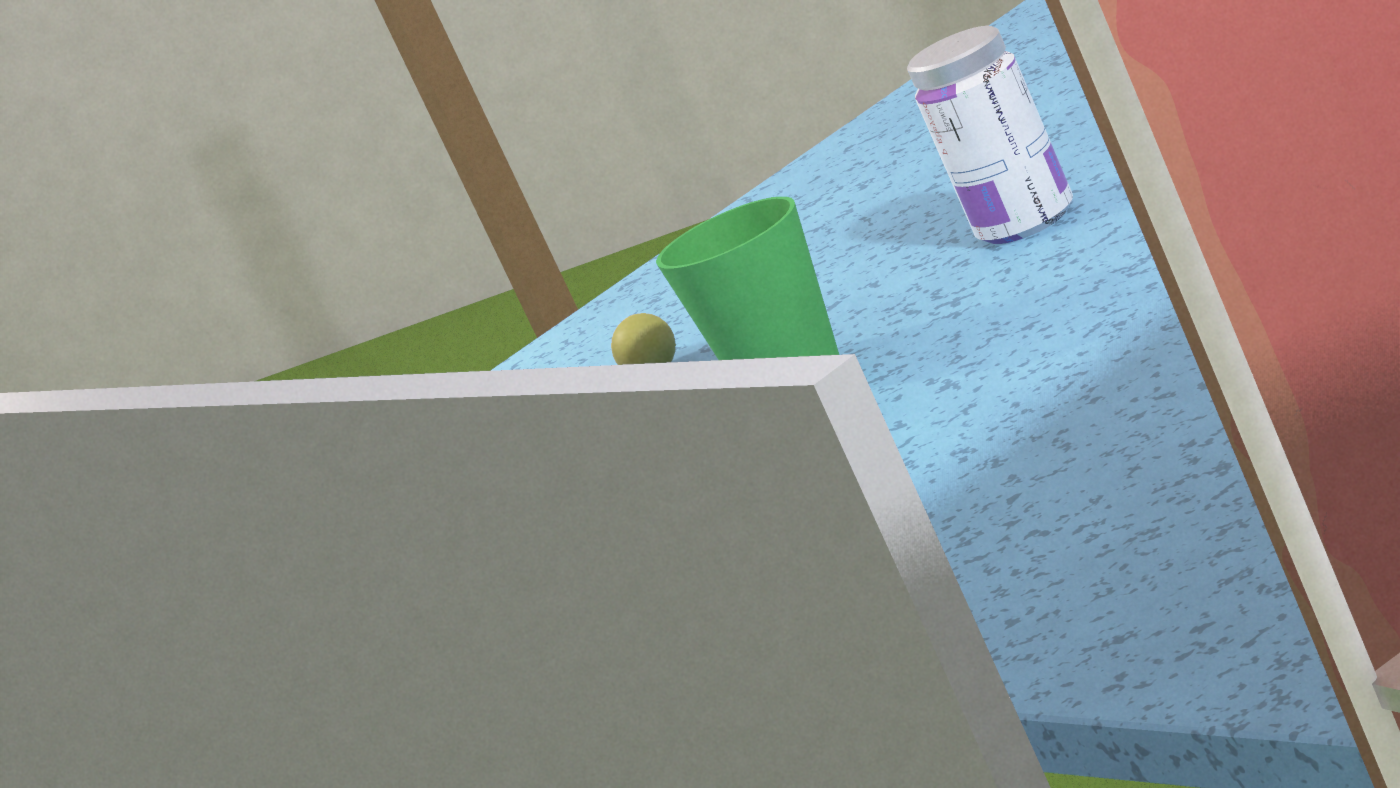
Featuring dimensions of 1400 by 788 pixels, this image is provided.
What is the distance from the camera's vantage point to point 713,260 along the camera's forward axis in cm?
190.3

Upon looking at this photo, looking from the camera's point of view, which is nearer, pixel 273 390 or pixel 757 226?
pixel 273 390

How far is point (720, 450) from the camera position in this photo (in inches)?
44.88

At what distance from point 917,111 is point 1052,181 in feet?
1.286

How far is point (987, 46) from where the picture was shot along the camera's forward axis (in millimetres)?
1993

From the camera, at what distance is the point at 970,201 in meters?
2.025

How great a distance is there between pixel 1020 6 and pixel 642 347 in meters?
0.616

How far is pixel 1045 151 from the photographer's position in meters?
2.018

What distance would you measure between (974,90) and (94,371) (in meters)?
3.487

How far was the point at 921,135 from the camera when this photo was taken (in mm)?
2337

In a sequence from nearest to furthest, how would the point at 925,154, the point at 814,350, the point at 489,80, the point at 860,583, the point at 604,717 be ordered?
the point at 860,583, the point at 604,717, the point at 814,350, the point at 925,154, the point at 489,80

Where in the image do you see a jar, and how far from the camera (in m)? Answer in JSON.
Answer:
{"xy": [989, 135], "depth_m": 1.999}

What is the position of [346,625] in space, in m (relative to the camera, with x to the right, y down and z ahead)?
(-0.146, 0.096, 1.406)

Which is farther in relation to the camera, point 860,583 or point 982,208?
point 982,208

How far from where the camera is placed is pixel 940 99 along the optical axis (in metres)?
1.998

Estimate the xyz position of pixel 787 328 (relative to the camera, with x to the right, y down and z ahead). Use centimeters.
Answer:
(5.0, -3.7, 192.6)

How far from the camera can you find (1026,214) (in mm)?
2015

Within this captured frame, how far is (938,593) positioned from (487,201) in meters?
2.710
